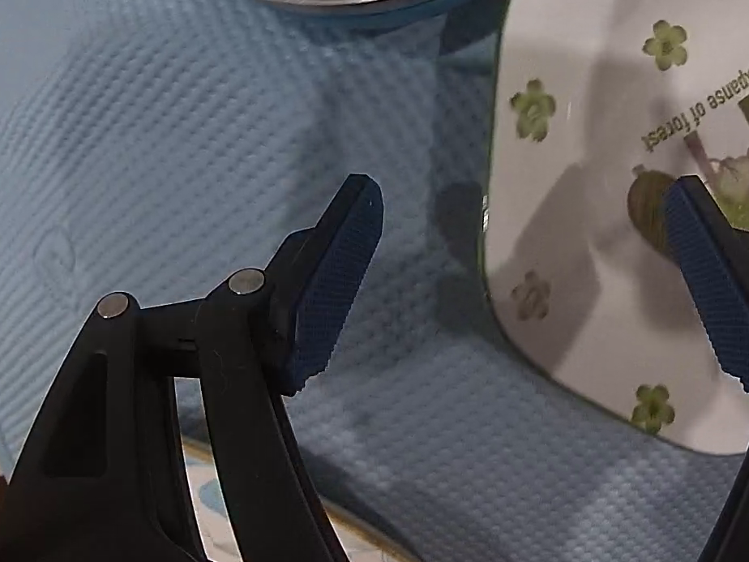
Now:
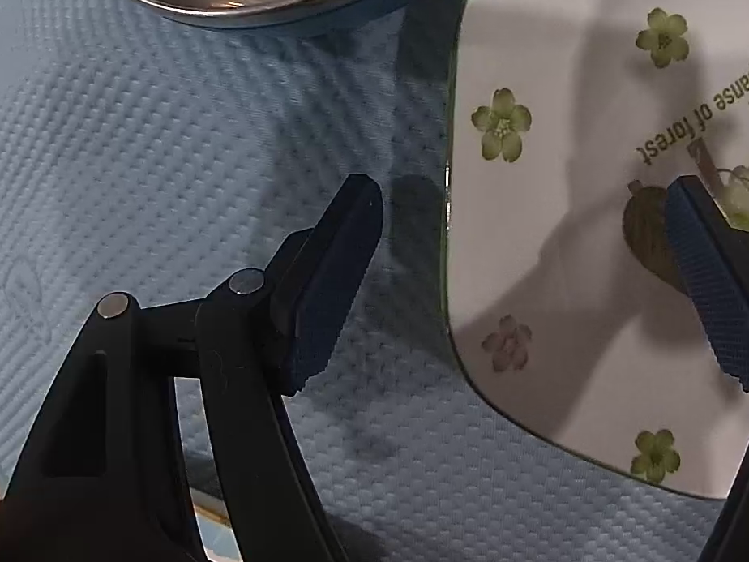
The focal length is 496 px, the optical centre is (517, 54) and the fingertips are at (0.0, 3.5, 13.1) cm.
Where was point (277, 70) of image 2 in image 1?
[332, 60]
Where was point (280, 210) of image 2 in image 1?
[317, 190]
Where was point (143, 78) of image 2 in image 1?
[201, 61]
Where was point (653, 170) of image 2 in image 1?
[655, 157]
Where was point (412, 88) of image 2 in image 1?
[451, 79]
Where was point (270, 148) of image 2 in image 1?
[323, 127]
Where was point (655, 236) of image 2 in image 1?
[655, 215]
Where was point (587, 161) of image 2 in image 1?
[599, 145]
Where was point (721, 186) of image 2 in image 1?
[712, 174]
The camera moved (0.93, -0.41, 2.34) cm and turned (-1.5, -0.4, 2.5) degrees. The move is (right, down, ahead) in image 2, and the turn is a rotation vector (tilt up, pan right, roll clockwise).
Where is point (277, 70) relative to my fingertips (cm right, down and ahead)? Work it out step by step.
In image 1: (332, 60)
Lens distortion: too large to triangulate
Depth by eye ≈ 12.6 cm
Right of the camera ≈ -6.7 cm
Down from the camera ≈ 0.5 cm
Offset = (right, down, depth) - fingertips = (-6.7, 0.5, 12.6) - (0.0, 3.5, 13.1) = (-6.7, -3.0, -0.5) cm
If I closed now, would that point be between the fingertips? no
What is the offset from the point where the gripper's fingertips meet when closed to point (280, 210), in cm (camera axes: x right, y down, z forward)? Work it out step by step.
In image 1: (317, 190)
Lens distortion: too large to triangulate
Depth by eye ≈ 12.0 cm
Right of the camera ≈ -6.5 cm
Down from the camera ≈ 4.3 cm
Offset = (right, down, depth) - fingertips = (-6.5, 4.3, 12.0) - (0.0, 3.5, 13.1) = (-6.5, 0.8, -1.1) cm
If I closed now, would that point be between the fingertips? no
